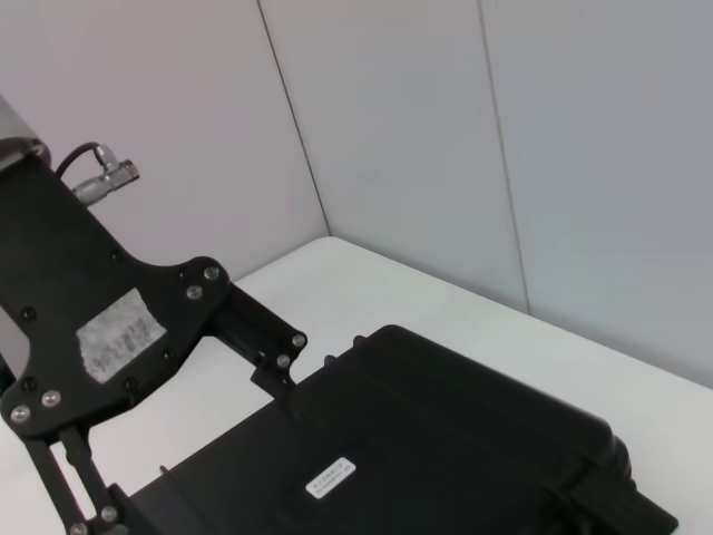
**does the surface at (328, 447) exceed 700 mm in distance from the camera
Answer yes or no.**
no

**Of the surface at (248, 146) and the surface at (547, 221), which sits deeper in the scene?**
the surface at (248, 146)

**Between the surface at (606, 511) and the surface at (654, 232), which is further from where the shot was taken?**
the surface at (654, 232)

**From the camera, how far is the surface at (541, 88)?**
570 mm

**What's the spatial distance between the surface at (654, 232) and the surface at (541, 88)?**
146 mm

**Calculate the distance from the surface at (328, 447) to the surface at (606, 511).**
154 mm

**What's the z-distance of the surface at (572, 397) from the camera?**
571 mm

